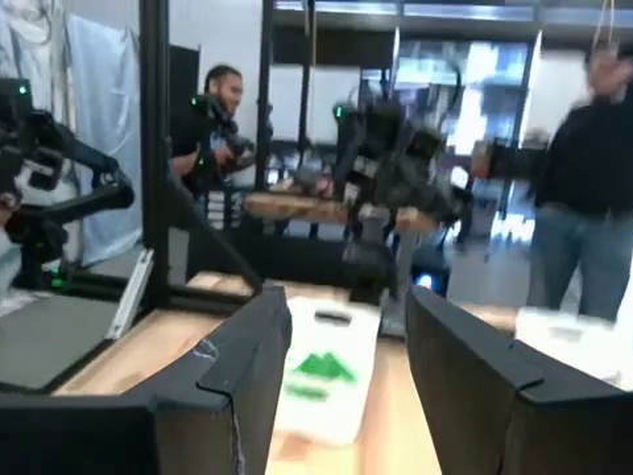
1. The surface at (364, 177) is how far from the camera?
approximately 545 mm
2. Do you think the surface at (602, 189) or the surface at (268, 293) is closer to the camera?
the surface at (268, 293)
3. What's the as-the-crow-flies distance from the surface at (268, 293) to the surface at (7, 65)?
approximately 2985 mm
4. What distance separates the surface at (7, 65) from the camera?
approximately 2343 mm
